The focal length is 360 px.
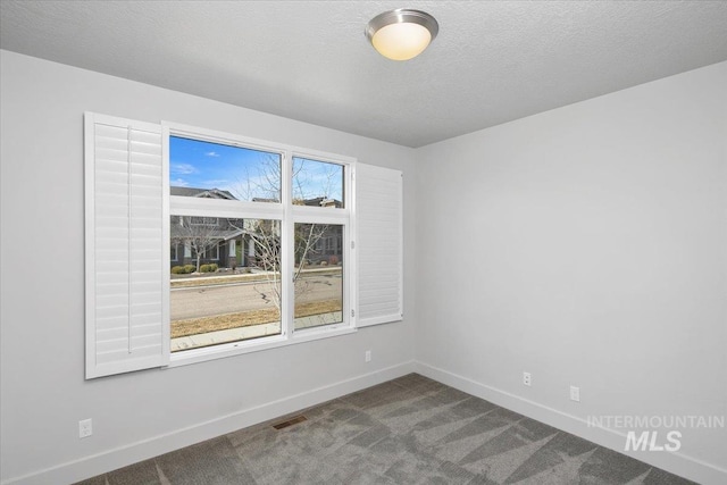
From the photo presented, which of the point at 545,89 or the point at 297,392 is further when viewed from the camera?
the point at 297,392

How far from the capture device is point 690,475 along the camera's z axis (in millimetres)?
2338

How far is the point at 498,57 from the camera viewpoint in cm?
220

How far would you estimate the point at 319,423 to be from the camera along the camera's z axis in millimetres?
3100

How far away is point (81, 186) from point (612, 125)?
3793 mm

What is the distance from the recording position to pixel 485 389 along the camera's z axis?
3.56 metres

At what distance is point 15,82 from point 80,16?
77cm

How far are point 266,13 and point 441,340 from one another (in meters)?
3.46

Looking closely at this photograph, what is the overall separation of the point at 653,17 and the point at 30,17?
3.13 meters

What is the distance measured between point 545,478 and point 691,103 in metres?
2.65

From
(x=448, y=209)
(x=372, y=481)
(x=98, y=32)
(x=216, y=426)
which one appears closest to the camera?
(x=98, y=32)

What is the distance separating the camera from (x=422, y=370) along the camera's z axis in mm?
4238

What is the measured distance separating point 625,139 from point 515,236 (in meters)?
1.13

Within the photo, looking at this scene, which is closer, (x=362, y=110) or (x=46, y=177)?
(x=46, y=177)

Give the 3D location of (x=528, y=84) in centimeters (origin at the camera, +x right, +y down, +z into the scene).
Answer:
(119, -113, 258)

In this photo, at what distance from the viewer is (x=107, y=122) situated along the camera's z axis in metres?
2.42

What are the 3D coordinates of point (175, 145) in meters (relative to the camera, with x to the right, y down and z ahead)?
(-1.47, -0.76, 2.81)

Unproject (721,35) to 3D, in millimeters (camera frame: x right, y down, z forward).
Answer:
(1949, -1124, 1955)

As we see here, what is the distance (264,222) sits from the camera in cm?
325

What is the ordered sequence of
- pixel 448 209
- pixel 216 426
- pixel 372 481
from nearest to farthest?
1. pixel 372 481
2. pixel 216 426
3. pixel 448 209

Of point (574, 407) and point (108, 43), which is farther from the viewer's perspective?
point (574, 407)

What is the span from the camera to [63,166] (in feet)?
7.54

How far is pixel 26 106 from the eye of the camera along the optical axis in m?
2.19
